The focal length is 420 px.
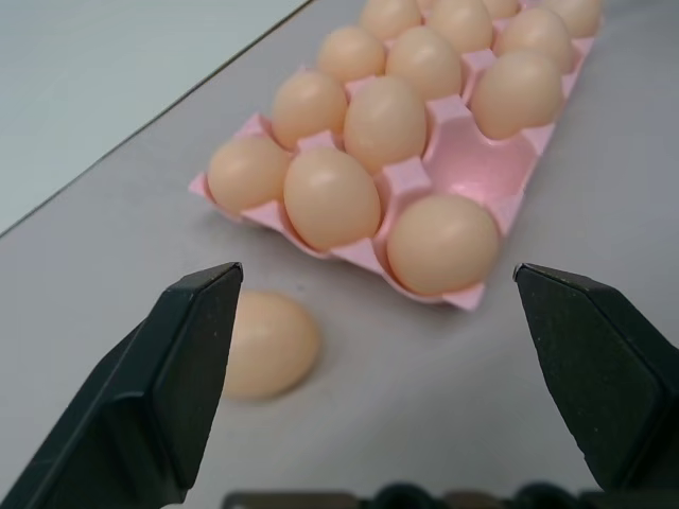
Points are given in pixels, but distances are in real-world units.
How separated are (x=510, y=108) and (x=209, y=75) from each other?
20.6 cm

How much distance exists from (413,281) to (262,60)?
0.220m

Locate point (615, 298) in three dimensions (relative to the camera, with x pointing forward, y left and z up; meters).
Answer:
(0.075, -0.051, -0.008)

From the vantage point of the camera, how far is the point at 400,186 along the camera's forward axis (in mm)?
171

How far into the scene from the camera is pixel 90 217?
223 mm

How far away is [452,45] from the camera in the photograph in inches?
8.42

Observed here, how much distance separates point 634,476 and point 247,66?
305 mm

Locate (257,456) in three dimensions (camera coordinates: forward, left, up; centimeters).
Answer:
(14.6, 2.9, -7.1)

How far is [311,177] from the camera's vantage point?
0.537ft

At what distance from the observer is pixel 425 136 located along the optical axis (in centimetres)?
19.1

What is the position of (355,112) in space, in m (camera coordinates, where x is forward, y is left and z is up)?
(0.184, -0.008, 0.064)

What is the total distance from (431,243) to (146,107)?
0.224 metres

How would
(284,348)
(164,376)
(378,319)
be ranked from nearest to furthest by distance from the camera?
(164,376), (284,348), (378,319)

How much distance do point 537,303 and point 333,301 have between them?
0.099 meters

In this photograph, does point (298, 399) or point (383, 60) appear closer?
point (298, 399)

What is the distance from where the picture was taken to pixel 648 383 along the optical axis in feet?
0.198

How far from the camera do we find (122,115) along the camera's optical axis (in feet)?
0.890

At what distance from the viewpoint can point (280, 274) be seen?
0.192 metres

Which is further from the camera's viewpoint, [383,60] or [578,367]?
[383,60]

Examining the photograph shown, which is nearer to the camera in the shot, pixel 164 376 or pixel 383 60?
pixel 164 376

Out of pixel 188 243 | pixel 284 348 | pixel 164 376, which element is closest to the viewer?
pixel 164 376

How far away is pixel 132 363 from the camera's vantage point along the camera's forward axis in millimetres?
62

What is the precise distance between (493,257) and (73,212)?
0.216m
